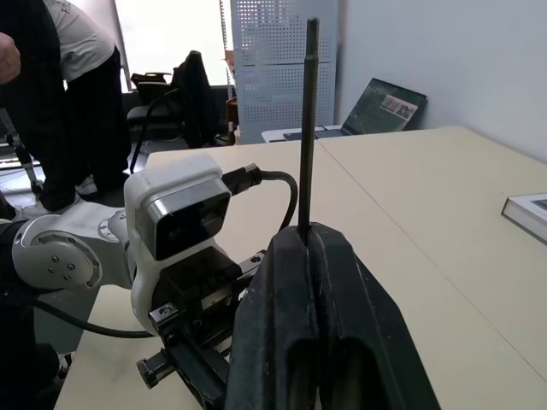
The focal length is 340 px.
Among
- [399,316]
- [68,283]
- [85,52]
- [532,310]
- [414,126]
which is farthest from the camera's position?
[85,52]

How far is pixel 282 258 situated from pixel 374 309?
0.072 feet

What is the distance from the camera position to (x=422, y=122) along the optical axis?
1005 millimetres

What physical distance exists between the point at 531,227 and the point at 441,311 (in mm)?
211

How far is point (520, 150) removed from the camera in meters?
0.677

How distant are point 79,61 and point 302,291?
1786 millimetres

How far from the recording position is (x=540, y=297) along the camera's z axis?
33.4cm

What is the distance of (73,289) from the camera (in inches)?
9.70

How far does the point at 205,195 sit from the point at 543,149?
0.738 m

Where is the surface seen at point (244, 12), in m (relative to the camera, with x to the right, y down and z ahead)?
(-0.113, -0.852, 1.471)

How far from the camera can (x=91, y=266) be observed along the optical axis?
237mm

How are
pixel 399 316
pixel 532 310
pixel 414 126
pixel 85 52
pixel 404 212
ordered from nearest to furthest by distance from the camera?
1. pixel 399 316
2. pixel 532 310
3. pixel 404 212
4. pixel 414 126
5. pixel 85 52

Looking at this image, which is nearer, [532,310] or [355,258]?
[355,258]

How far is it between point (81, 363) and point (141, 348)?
4.8 centimetres

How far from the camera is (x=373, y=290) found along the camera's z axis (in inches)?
2.67

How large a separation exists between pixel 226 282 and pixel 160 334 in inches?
1.62

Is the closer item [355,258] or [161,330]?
[355,258]

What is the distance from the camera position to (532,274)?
36.3 cm

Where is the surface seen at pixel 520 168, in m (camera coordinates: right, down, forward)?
(0.451, -0.066, 0.597)

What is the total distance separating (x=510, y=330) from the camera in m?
0.301

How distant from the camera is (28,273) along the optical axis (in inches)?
9.34

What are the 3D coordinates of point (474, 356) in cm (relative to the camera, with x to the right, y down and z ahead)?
(17.2, 12.7, 27.9)

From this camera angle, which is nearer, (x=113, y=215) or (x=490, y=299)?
(x=113, y=215)
